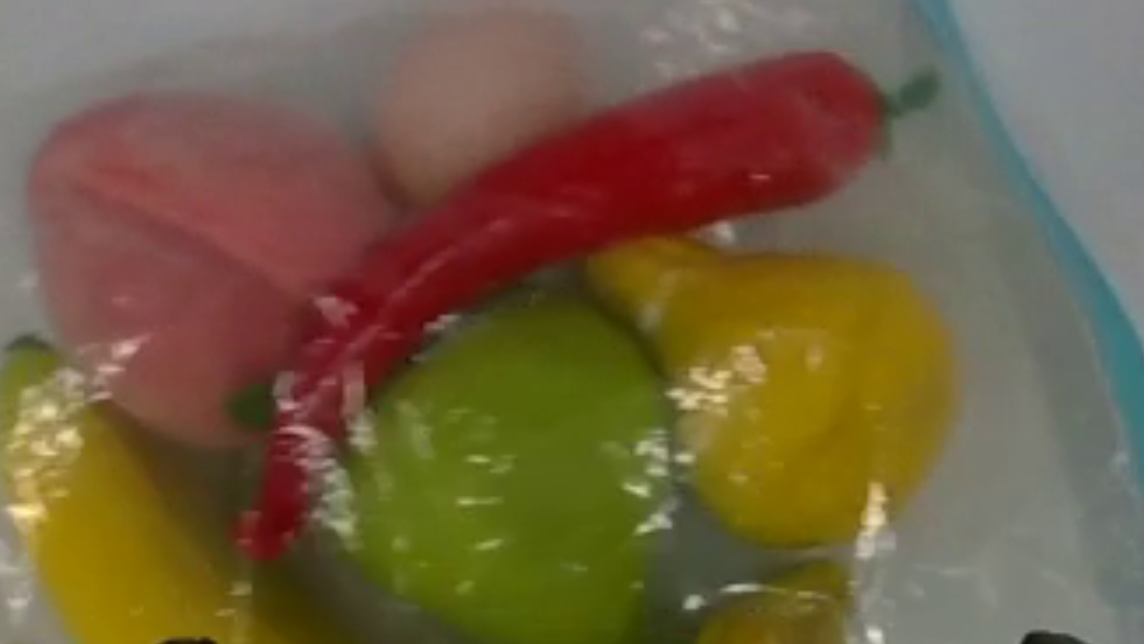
If a sheet slid horizontally across the camera's lens and covered the red chili near x=753, y=138 before the green pear, which side did it come in from, left or right?
=> Right.
If this photo were flipped upside down, would the green pear appear above the red chili near x=753, y=138?
=> Yes.
If a vertical line swept across the image from left to right, which would it hit last: the green pear or the red chili near x=753, y=138?
=> The red chili.
Sorting the green pear and the red chili near x=753, y=138 by pixel row counted from the top, smallest first, which ends up first in the list: the green pear or the red chili near x=753, y=138?
=> The red chili.
